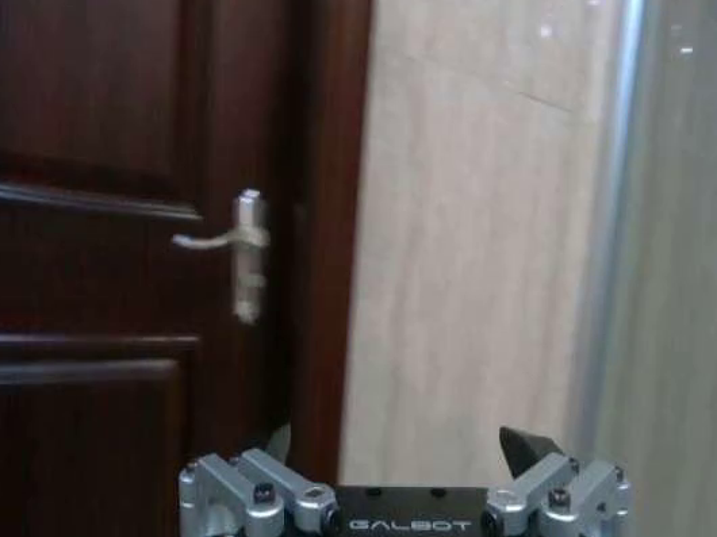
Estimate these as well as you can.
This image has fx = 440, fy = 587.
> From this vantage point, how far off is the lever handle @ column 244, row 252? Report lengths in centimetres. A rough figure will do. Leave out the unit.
63
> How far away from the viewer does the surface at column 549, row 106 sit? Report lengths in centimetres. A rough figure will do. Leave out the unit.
74
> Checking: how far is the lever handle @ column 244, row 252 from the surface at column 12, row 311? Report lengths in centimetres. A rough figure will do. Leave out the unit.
27
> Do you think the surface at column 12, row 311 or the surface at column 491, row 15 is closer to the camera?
surface at column 12, row 311
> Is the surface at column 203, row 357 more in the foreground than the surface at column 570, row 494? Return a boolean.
False
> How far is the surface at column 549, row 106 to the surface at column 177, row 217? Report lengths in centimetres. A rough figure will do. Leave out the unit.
60
